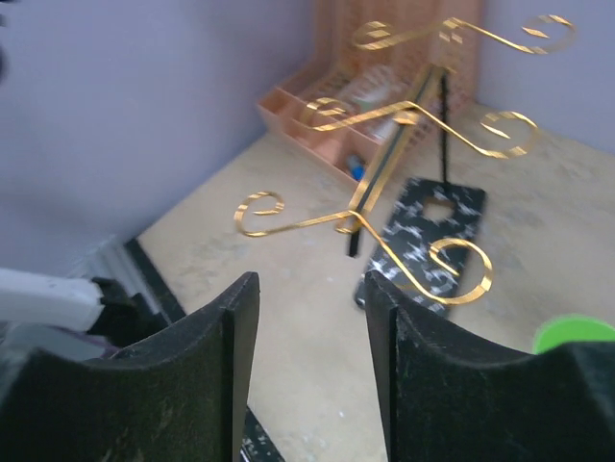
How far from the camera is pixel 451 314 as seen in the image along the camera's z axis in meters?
0.552

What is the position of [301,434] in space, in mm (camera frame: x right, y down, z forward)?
(-18, 275, 521)

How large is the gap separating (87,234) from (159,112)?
0.305m

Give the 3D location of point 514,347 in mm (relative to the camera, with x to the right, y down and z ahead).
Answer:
(271, 151, 504)

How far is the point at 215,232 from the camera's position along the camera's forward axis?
77.4cm

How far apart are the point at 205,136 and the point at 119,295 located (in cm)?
42.0

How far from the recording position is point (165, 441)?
63 millimetres

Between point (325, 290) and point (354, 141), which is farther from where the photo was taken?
point (354, 141)

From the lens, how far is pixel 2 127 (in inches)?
24.15

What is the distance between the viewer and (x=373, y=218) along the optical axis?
68.3 centimetres

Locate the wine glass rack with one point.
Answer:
[404,143]

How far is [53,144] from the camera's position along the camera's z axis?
671 millimetres

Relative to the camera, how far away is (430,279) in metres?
0.569

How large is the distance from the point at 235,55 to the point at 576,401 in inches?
34.53

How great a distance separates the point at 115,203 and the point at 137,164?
0.329 ft

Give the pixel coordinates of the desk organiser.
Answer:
(327, 107)

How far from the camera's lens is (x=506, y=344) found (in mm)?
510

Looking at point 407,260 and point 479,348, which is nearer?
point 479,348

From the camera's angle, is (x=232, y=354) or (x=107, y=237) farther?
(x=107, y=237)
